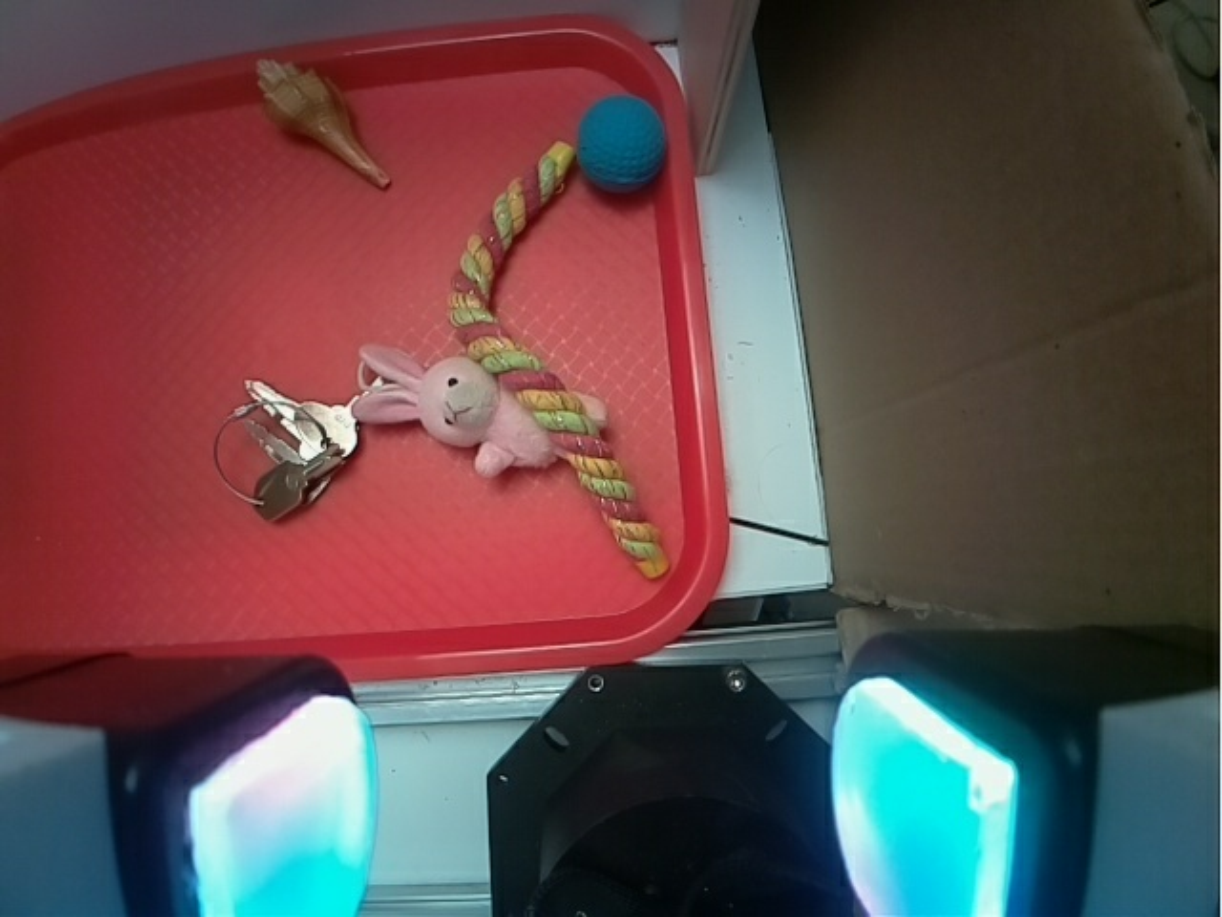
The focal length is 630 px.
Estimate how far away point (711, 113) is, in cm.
26.6
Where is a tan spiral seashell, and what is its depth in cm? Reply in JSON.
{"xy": [319, 113], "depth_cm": 29.9}
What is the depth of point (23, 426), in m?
0.30
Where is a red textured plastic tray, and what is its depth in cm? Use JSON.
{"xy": [151, 285], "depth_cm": 30.7}
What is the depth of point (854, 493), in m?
0.26
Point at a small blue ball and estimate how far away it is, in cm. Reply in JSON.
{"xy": [625, 142], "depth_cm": 27.6}
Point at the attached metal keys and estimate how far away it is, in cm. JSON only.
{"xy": [289, 453], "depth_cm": 29.4}
